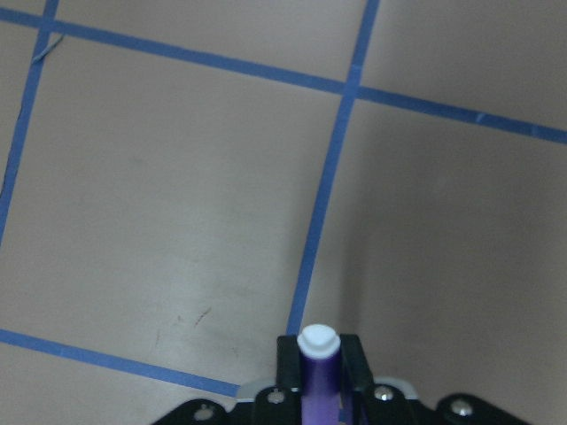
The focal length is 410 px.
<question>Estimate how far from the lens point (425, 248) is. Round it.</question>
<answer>The range from the camera to point (425, 248) is 31 centimetres.</answer>
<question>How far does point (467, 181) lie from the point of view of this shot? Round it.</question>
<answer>By my estimate, point (467, 181) is 31 centimetres from the camera.</answer>
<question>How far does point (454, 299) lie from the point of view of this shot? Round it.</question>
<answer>Along the camera's viewing axis, point (454, 299) is 31 centimetres out.</answer>
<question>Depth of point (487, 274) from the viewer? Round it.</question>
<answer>Looking through the camera, point (487, 274) is about 31 centimetres away.</answer>
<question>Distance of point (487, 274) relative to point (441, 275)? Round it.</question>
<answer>The vector from point (441, 275) to point (487, 274) has a length of 3 centimetres.</answer>
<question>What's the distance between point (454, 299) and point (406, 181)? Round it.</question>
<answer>The segment joining point (454, 299) and point (406, 181) has a length of 10 centimetres.</answer>
